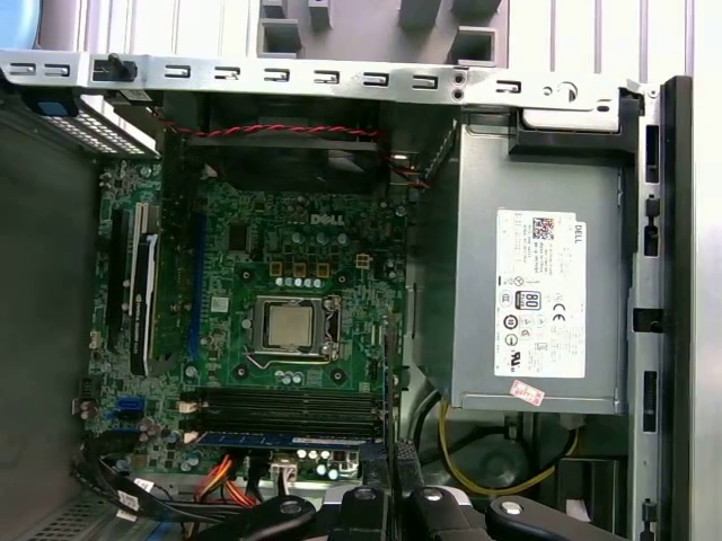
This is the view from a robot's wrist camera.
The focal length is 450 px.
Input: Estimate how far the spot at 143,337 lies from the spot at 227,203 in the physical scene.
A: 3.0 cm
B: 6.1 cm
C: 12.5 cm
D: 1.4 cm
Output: C
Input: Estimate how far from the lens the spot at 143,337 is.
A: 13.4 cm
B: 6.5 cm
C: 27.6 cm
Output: C
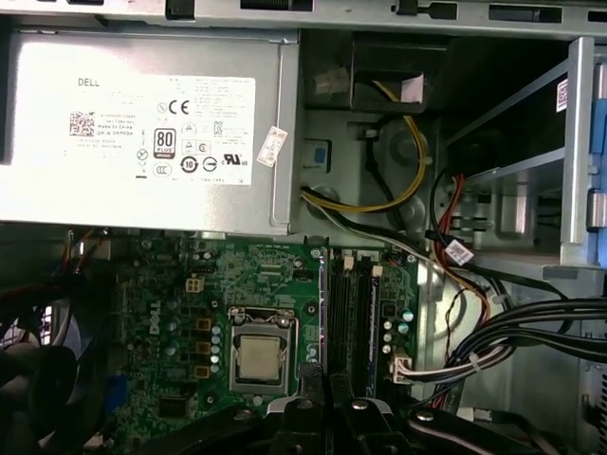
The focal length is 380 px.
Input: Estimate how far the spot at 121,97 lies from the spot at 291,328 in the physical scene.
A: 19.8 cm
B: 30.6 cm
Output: A
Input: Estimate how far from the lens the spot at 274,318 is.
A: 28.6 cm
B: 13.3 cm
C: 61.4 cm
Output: A
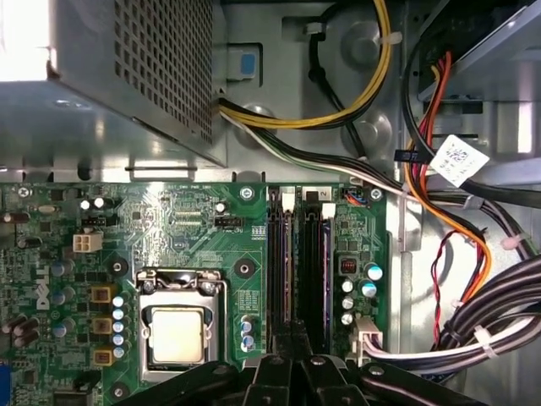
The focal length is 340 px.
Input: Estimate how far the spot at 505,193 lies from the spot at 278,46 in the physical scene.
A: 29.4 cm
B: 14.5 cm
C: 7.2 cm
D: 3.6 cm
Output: B
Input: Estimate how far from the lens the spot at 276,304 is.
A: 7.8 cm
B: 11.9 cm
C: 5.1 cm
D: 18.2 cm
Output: D
